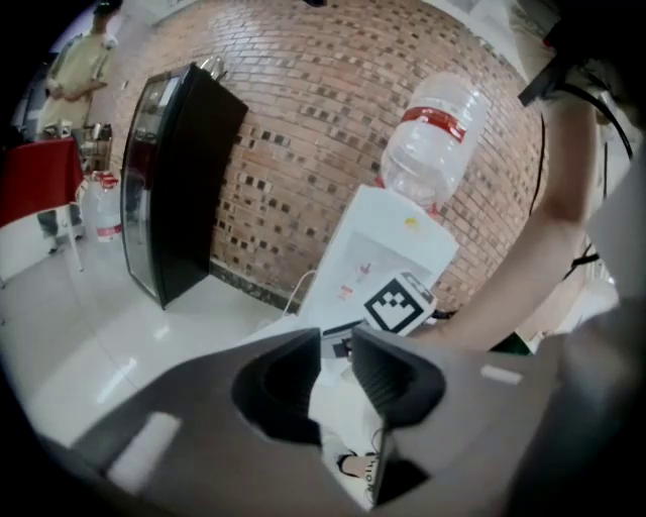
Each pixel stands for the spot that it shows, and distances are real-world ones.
pixel (316, 395) ↔ pixel (426, 254) distance - 76 cm
Euclidean distance pixel (321, 302) to pixel (397, 149) - 48 cm
closer one (pixel (225, 321), pixel (321, 302)) - Pixel (321, 302)
pixel (397, 149) depth (from camera) - 34 cm
